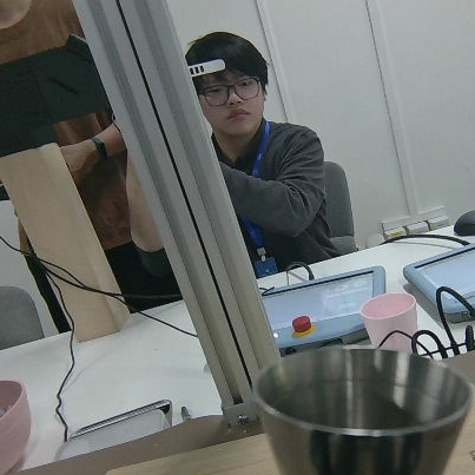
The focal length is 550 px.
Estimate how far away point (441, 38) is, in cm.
221.3
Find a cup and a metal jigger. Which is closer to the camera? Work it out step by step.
Cup: at (387, 312), depth ~ 75.1 cm
Metal jigger: at (350, 453), depth ~ 10.4 cm
Depths: 10.4 < 75.1
Closer: metal jigger
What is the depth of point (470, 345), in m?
0.606
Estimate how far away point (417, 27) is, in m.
2.189
